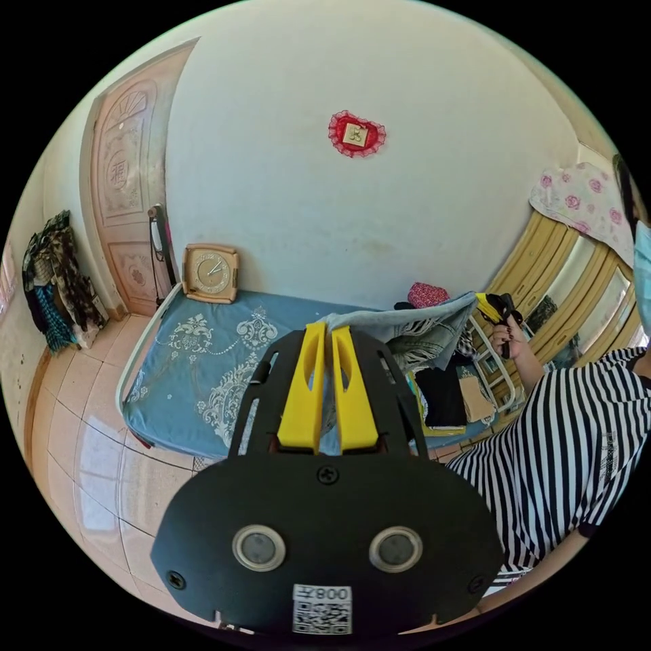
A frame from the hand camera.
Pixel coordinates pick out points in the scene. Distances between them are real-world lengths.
Between the spot at <200, 283> and the spot at <254, 218>, the distance is 57.2 cm.
The distance from the camera to the spot at <179, 195> is 70.0 cm.
The vector from the spot at <179, 195> to the spot at <328, 230> has a length of 90.3 cm.
